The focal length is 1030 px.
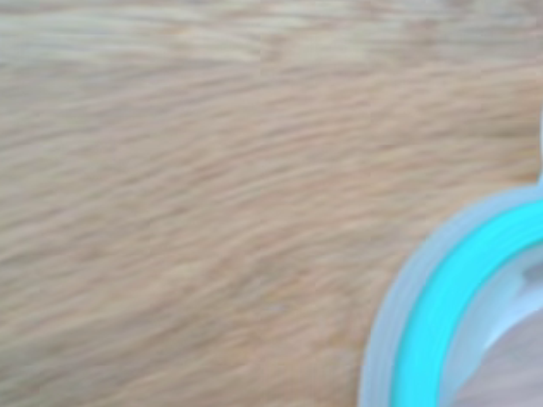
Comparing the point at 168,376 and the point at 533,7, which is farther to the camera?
the point at 533,7

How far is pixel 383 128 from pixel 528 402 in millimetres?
49

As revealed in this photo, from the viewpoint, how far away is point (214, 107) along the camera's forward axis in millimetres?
147

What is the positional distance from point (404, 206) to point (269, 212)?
0.073 ft

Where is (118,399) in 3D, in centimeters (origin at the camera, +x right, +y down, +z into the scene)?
(-2.0, 2.5, 13.7)

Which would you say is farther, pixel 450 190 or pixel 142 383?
pixel 450 190

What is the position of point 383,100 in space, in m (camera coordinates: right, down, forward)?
(0.017, -0.016, 0.157)

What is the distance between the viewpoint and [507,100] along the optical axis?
16.6cm

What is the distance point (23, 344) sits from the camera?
13.3 cm

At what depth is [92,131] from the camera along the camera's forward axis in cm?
14.0

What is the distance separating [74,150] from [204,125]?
1.8 cm

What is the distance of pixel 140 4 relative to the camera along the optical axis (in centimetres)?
14.4

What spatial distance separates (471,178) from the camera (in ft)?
0.531

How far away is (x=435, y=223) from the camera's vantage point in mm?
158

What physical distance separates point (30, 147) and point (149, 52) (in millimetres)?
21

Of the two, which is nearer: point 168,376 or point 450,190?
point 168,376

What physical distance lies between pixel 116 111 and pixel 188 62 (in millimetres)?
13

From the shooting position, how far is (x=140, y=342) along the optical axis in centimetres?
13.9

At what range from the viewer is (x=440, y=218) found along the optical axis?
0.521 ft

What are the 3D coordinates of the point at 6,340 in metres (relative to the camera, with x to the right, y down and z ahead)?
(-0.033, 0.017, 0.133)
